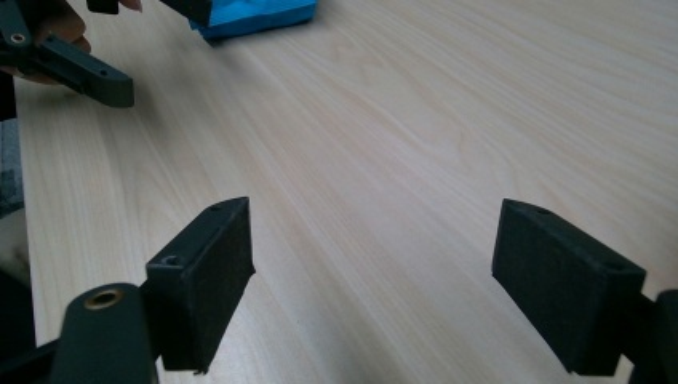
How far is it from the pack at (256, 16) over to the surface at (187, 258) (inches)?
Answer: 11.0 inches.
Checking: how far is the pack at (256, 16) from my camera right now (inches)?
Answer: 11.4 inches.
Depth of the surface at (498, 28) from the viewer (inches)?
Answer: 11.2 inches.
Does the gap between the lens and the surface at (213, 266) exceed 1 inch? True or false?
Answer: True.
